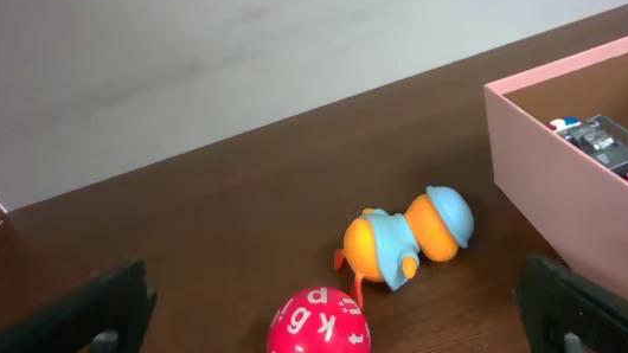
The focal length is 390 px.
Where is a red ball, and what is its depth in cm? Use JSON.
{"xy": [319, 325], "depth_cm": 21.2}
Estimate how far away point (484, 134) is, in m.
0.424
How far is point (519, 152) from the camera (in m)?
0.284
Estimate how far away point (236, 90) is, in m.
0.602
